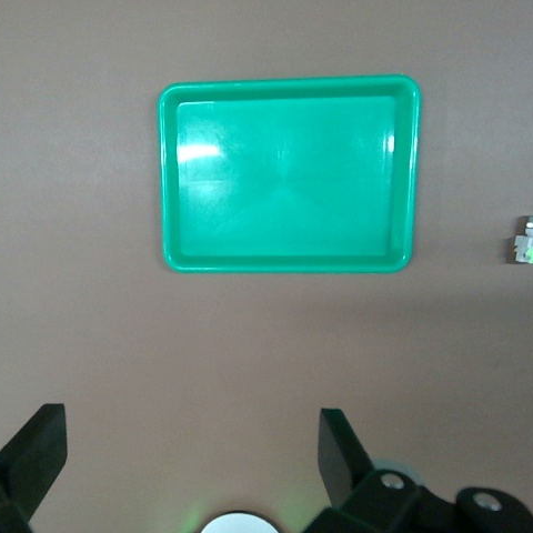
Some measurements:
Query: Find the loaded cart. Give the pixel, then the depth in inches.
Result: I'd need a view that shows the loaded cart, and this one doesn't.
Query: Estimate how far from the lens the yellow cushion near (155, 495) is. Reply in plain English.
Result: There isn't a yellow cushion in this view.
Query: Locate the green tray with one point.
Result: (289, 172)
